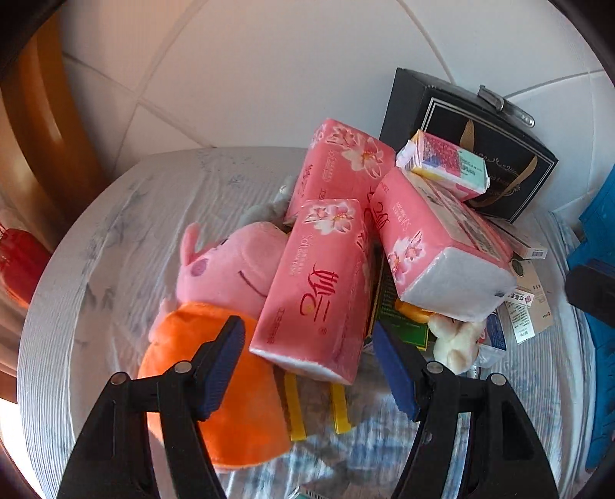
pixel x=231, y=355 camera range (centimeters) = 9.4
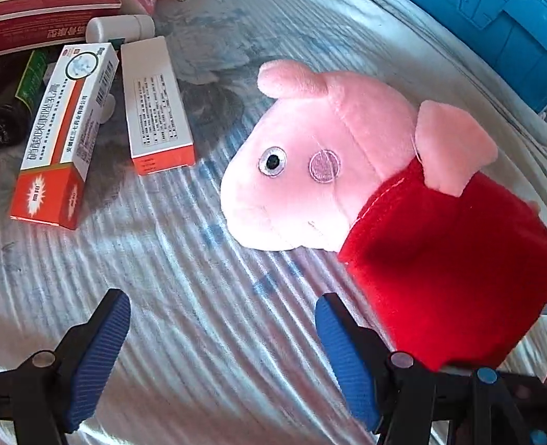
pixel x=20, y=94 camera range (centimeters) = 17.1
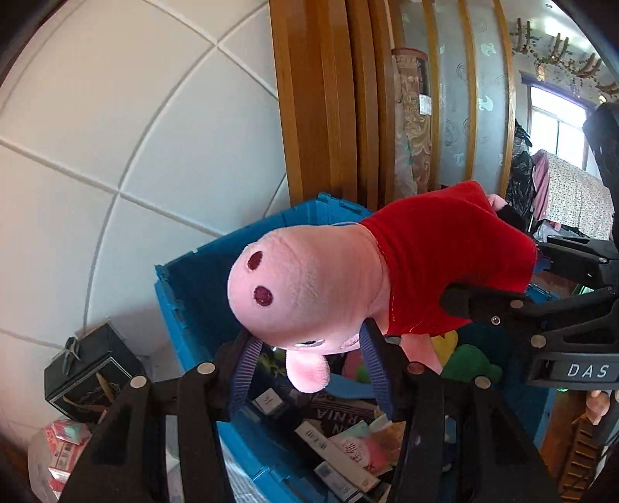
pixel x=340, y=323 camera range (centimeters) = 9.9
